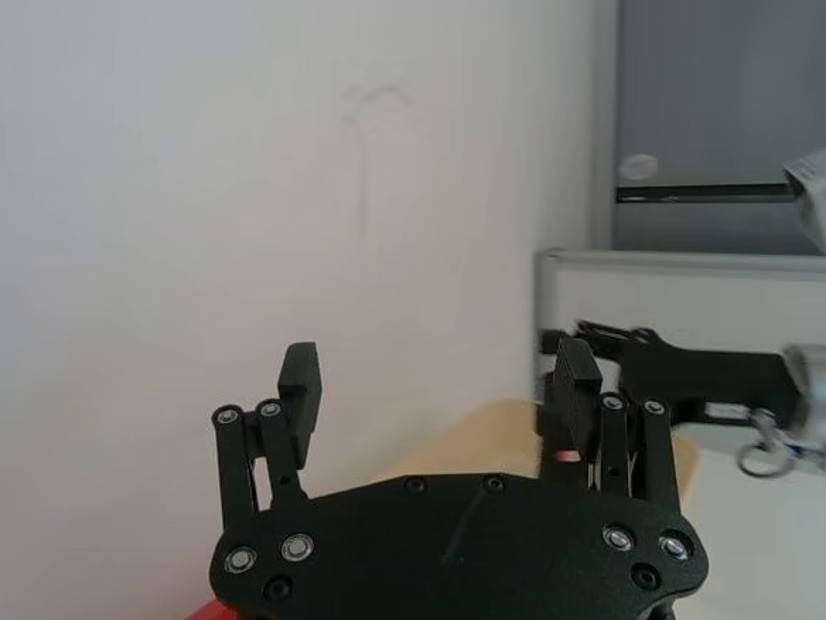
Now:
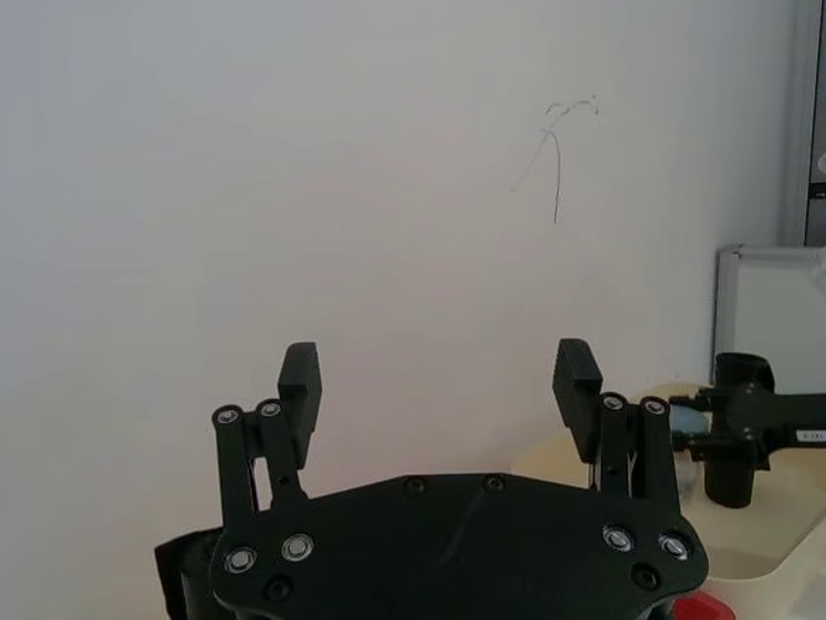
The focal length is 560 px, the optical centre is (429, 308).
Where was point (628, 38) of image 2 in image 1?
[441, 12]
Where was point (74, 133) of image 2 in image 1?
out of view
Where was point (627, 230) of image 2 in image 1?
[444, 229]
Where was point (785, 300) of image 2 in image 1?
[600, 304]
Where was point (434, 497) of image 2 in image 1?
on the gripper
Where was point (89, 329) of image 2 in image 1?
out of view
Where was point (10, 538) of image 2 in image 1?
out of view
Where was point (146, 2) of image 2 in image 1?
out of view
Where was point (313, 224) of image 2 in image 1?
out of view
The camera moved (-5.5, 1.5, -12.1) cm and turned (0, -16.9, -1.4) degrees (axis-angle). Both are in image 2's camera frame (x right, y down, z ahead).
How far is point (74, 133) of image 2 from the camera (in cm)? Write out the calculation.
Match in image 1: out of view, so can't triangulate
Depth by eye ~ 35.8 cm
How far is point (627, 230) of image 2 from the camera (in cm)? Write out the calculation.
Match in image 1: (444, 229)
Lens distortion: small
Without the rotation = (444, 229) rotated by (0, 16.9, 1.4) degrees = (618, 227)
Shift in x = 618 - 627 = -9 px, too small to triangulate
Depth by eye ~ 77.5 cm
